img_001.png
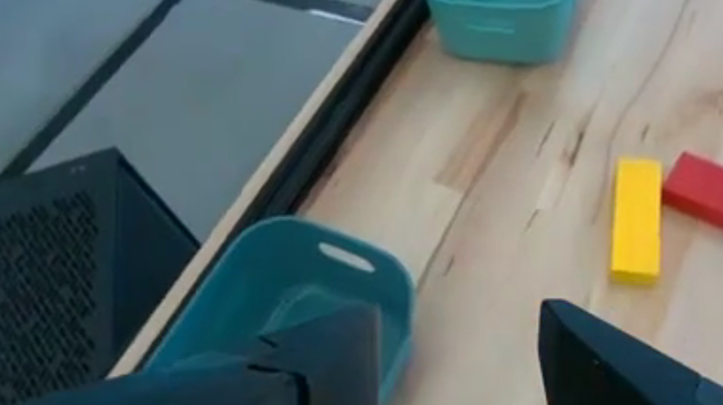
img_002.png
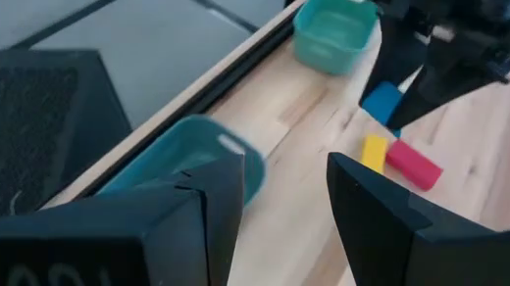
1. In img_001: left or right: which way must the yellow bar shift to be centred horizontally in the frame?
left
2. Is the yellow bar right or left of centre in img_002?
right
